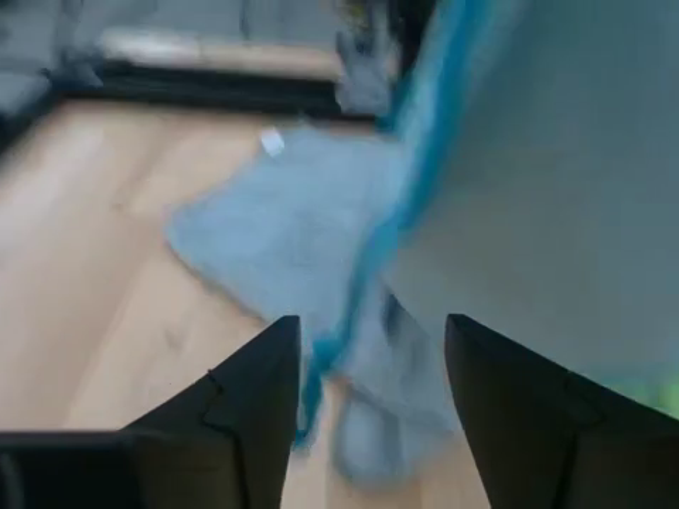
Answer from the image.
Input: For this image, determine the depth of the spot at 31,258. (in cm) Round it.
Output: ~31 cm
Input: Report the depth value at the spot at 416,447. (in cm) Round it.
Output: ~24 cm
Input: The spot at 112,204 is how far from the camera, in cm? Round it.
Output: ~35 cm
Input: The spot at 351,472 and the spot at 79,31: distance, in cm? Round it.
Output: ~316 cm
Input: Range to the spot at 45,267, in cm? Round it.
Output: ~31 cm
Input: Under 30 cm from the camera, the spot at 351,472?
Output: yep
